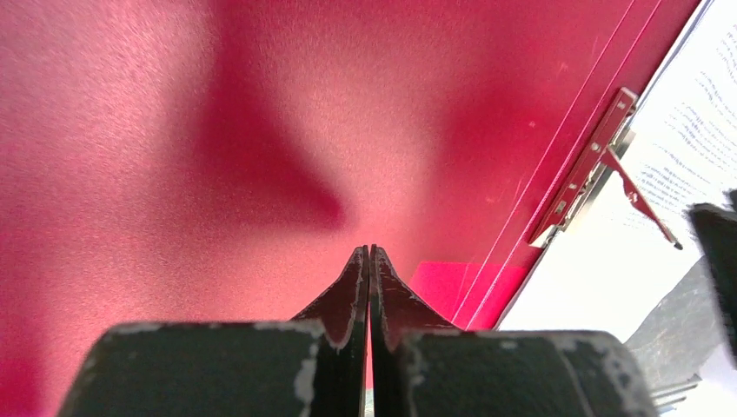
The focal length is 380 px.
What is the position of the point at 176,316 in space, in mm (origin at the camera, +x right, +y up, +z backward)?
(-83, -44, -156)

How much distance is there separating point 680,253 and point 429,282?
27.0cm

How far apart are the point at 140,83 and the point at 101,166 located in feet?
0.098

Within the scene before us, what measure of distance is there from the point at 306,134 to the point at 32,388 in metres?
0.145

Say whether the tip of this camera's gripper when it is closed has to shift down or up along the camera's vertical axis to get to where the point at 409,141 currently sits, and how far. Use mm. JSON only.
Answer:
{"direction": "up", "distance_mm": 48}

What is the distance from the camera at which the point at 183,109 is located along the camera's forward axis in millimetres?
121

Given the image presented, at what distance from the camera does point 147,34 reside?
0.353 ft

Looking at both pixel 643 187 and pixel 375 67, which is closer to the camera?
pixel 375 67

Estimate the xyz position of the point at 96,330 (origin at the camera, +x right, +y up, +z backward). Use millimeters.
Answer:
(-108, -47, -145)

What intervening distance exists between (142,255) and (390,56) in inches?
4.64

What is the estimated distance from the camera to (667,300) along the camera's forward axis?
38.1 cm

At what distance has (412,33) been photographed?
139 millimetres

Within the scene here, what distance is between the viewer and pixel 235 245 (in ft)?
0.497

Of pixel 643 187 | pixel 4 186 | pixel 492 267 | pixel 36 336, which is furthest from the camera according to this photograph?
pixel 643 187

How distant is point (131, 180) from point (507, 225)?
182mm

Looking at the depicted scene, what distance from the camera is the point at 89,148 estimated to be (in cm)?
11.5

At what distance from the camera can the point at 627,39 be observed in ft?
0.602

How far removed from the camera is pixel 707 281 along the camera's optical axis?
1.322 feet

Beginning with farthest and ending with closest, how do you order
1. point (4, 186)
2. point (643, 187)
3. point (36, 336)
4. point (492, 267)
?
point (643, 187)
point (492, 267)
point (36, 336)
point (4, 186)

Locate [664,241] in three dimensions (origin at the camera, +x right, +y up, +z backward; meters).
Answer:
(0.237, -0.026, -0.306)

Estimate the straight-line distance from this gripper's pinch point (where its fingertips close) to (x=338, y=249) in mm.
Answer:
29

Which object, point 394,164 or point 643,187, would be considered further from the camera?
point 643,187

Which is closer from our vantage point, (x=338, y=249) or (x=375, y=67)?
(x=375, y=67)

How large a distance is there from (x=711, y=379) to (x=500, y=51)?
0.761 meters

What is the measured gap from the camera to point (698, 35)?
20.1 cm

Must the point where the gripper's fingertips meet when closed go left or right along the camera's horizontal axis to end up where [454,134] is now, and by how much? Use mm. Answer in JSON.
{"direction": "right", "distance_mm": 38}

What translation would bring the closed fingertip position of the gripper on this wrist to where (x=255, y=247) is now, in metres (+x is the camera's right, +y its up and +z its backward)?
(-0.047, 0.003, -0.006)
